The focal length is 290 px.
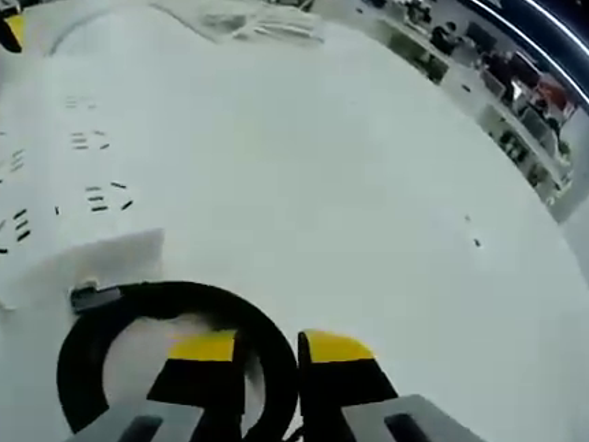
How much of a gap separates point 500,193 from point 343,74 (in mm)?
353

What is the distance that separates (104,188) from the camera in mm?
122

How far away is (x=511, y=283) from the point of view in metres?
0.28

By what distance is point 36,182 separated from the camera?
0.10 metres

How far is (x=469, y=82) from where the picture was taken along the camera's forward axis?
168.6 centimetres

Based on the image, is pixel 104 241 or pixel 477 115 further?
pixel 477 115

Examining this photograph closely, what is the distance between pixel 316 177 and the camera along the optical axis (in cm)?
23.6

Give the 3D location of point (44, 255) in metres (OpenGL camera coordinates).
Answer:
(-0.104, -0.016, -0.087)

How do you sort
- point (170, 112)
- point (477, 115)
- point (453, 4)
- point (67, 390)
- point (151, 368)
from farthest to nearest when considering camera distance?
1. point (453, 4)
2. point (477, 115)
3. point (170, 112)
4. point (151, 368)
5. point (67, 390)

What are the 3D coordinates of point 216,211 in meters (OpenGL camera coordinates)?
(-0.049, 0.006, -0.178)

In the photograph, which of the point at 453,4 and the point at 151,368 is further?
the point at 453,4

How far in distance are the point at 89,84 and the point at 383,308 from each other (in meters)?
0.31

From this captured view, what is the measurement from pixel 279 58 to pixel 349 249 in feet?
1.02

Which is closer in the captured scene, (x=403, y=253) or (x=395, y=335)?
(x=395, y=335)

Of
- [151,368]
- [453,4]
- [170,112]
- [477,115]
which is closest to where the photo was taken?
[151,368]

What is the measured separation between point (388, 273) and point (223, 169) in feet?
0.47

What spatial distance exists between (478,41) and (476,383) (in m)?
5.50

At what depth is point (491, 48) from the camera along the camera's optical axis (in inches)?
132.84

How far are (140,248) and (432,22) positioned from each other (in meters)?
5.85

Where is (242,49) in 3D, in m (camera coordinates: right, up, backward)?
(-0.068, 0.236, -0.346)

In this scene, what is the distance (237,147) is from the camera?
22.0 cm

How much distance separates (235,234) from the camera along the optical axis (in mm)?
174

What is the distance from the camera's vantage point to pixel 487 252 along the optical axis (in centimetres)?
28.7
